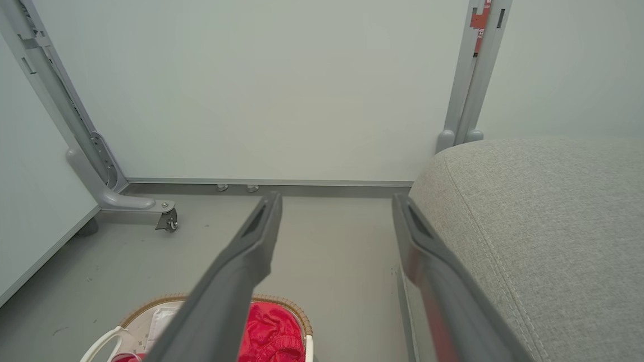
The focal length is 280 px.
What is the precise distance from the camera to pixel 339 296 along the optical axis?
587 millimetres

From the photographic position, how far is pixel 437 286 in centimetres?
7.1

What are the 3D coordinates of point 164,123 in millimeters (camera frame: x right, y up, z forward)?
(-428, 157, 745)

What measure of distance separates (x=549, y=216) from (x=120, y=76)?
890 mm

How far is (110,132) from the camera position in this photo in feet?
2.545

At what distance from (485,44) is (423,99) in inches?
6.54

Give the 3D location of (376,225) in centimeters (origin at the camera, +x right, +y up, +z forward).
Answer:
(14.8, -12.2, 74.7)

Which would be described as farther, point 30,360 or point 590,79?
point 590,79

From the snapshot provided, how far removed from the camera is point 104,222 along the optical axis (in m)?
0.828

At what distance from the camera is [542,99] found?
61.5cm

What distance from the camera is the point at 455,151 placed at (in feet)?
1.363

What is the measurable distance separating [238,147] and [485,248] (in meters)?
0.656

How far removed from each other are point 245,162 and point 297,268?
1.114 feet

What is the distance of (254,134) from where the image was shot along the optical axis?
741 mm

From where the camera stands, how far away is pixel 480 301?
0.211 ft

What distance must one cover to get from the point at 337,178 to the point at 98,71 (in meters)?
0.673

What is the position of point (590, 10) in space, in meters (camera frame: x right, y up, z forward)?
(0.534, 0.339, 0.503)

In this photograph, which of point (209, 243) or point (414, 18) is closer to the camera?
point (414, 18)

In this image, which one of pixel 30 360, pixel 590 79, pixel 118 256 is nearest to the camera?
pixel 30 360

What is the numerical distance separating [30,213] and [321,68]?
0.721 meters

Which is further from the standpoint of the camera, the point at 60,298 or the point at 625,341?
the point at 60,298

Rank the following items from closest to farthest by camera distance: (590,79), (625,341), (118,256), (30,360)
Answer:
(625,341), (30,360), (590,79), (118,256)

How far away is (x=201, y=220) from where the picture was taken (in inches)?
31.84
